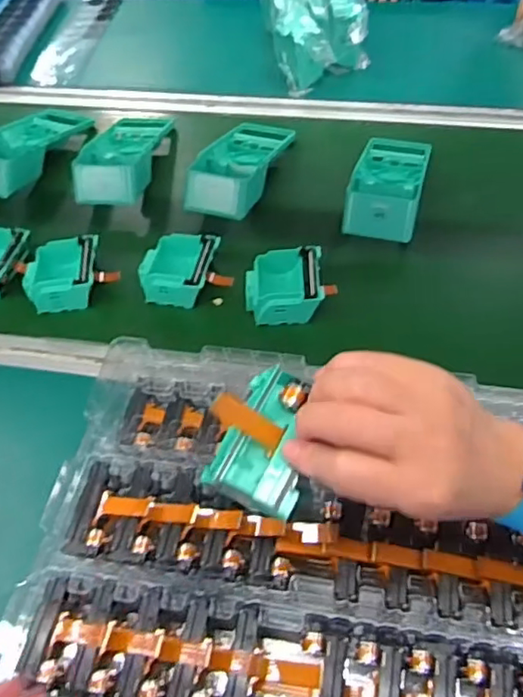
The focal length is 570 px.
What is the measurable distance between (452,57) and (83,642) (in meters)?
0.914

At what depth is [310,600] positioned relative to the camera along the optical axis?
1.236 ft

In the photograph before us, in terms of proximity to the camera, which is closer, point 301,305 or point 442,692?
point 442,692

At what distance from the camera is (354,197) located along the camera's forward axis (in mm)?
635

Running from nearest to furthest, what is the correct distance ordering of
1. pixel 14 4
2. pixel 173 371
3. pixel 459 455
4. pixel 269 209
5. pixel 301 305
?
1. pixel 459 455
2. pixel 173 371
3. pixel 301 305
4. pixel 269 209
5. pixel 14 4

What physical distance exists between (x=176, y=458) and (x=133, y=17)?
90.8cm

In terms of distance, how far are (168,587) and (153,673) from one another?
0.164ft

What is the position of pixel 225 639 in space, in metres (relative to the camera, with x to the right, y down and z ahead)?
(-0.022, 0.185, 0.370)

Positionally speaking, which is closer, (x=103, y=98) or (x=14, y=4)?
(x=103, y=98)

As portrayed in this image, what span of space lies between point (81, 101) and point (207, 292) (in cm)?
47.9

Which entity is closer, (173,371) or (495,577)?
(495,577)

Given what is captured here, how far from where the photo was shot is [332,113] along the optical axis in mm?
812

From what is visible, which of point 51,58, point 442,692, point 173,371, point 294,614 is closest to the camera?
point 442,692

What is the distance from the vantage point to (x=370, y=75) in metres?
0.867

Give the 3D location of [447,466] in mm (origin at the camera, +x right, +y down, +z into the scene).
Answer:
(86, 55, 261)

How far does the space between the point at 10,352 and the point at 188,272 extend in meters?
0.205

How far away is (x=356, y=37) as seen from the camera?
805 mm

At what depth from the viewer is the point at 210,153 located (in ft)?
2.387

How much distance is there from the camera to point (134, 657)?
0.372 meters

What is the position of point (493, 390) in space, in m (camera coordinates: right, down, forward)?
(0.189, 0.034, 0.455)

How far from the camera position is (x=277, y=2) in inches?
33.42

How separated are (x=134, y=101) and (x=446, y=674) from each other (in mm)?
871

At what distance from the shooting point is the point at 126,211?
2.425 feet
